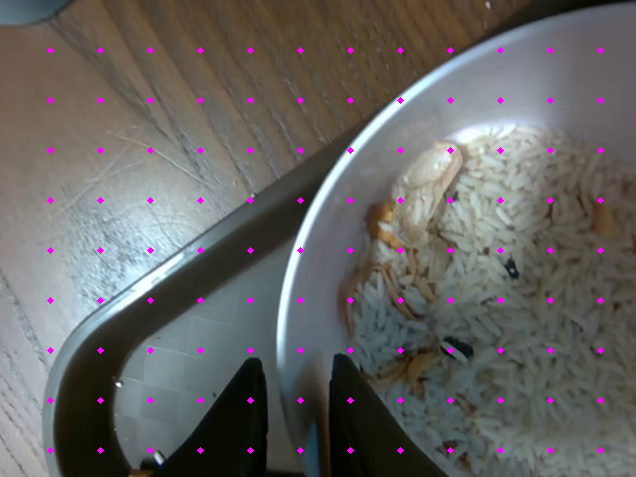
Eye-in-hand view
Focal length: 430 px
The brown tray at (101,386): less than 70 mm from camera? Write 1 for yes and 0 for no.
0
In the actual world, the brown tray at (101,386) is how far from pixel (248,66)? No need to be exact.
106 mm.
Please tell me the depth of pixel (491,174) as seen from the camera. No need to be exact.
117 mm.
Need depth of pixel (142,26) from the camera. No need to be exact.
121 mm.
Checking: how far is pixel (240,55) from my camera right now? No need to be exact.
121 mm.
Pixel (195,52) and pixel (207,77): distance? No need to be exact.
8 mm.
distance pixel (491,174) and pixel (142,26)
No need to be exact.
106 mm.
